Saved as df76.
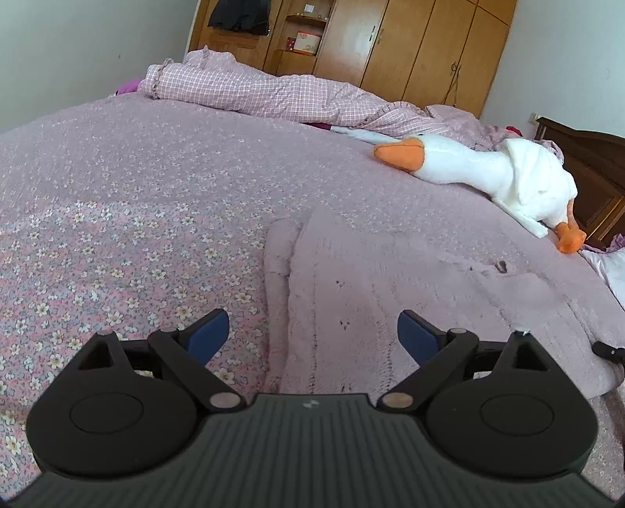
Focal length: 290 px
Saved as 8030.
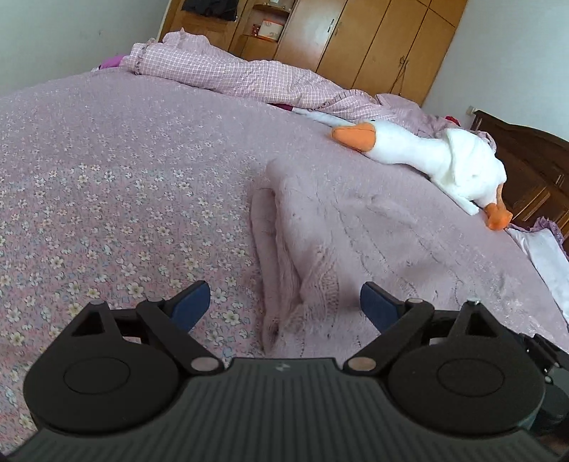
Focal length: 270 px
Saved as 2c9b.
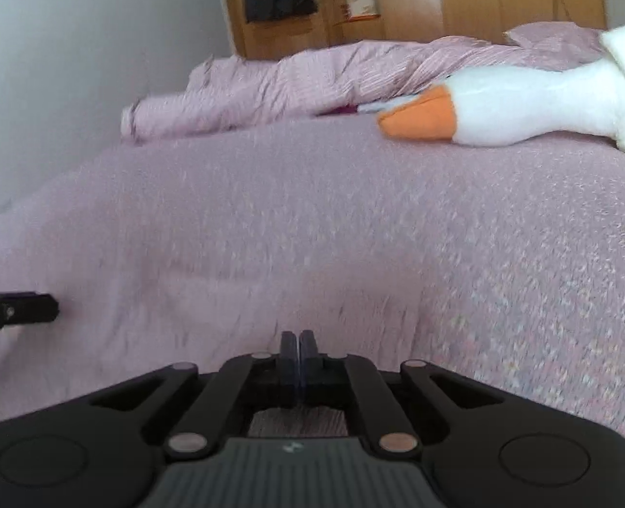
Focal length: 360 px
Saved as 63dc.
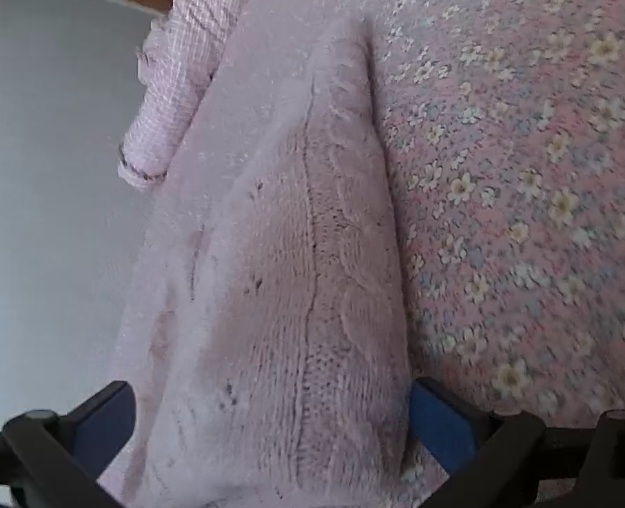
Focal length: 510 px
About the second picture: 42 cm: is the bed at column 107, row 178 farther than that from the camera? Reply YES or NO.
NO
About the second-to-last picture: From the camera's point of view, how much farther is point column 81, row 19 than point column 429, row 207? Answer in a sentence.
Relative to the camera, point column 81, row 19 is deeper than point column 429, row 207 by 118.0 cm.
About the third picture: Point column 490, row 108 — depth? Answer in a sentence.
Seen from the camera, point column 490, row 108 lies at a depth of 43.7 cm.
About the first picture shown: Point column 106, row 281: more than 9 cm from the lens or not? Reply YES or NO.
YES
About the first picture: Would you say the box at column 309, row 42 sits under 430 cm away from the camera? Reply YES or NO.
YES
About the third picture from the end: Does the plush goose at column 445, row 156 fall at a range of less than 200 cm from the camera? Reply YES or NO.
YES
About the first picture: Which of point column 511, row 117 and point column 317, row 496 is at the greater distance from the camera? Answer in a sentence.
Between point column 511, row 117 and point column 317, row 496, the greater distance from the camera belongs to point column 511, row 117.
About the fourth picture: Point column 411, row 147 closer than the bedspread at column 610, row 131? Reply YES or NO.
NO
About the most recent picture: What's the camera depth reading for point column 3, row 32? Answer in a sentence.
Point column 3, row 32 sits 252.2 cm from the camera.
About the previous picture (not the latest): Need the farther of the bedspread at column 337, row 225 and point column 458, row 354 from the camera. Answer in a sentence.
Of the two, the bedspread at column 337, row 225 and point column 458, row 354, the farther is the bedspread at column 337, row 225.
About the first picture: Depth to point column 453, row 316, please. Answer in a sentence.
The range from the camera to point column 453, row 316 is 25.8 cm.
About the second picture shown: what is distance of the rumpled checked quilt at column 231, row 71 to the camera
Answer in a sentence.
The distance between the lens and the rumpled checked quilt at column 231, row 71 is 69.7 cm.
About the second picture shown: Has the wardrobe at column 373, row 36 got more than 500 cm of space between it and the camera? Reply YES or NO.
NO
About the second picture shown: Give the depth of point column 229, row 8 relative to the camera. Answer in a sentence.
Relative to the camera, point column 229, row 8 sits at a depth of 219.2 cm.
